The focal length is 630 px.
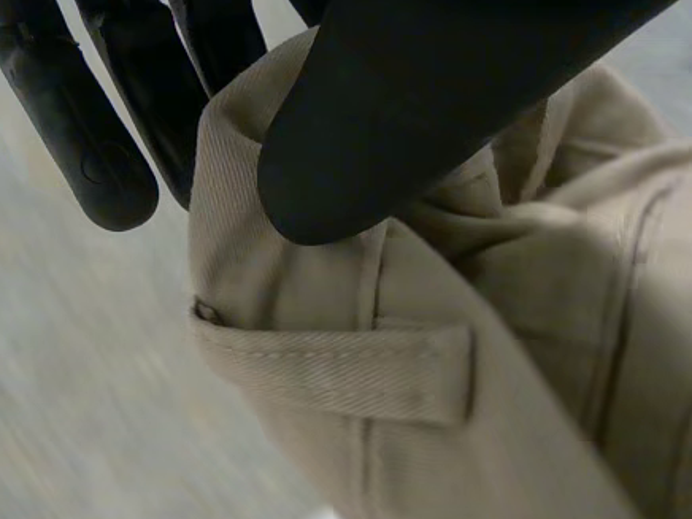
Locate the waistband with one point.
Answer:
[299, 292]

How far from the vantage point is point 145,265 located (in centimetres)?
58.8

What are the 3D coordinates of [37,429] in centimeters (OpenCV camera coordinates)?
(-29.2, 16.1, 57.2)

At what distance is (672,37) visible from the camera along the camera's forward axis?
70.0 centimetres

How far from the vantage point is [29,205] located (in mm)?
563

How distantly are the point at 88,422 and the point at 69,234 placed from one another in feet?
0.594

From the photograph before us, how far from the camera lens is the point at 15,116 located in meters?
0.557

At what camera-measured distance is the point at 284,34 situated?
0.612 meters

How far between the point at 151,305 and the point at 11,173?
0.183 metres

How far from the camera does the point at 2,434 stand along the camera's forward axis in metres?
0.566

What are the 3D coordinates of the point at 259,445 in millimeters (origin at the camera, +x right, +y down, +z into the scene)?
(-86, 181, 617)

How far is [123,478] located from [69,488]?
51 millimetres

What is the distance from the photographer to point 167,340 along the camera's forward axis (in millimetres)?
595

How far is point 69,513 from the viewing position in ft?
1.906
